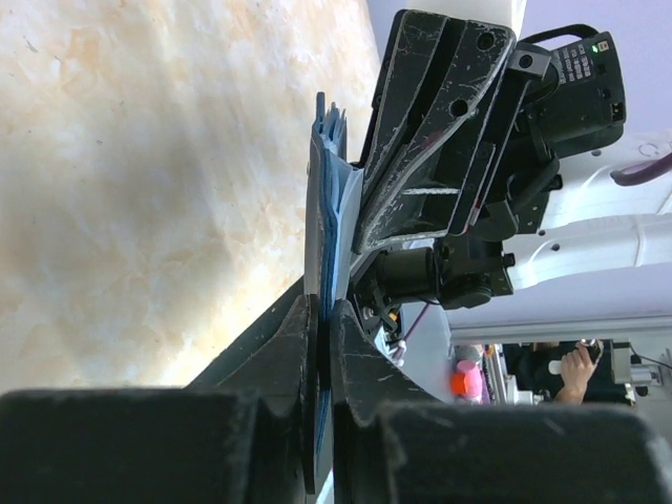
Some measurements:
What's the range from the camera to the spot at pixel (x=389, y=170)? roughly 195mm
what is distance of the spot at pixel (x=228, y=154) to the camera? roughly 308mm
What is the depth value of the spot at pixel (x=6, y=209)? roughly 170mm
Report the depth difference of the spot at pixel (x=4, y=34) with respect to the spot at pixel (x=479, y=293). roughly -278mm
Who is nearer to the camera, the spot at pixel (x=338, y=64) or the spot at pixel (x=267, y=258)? the spot at pixel (x=267, y=258)
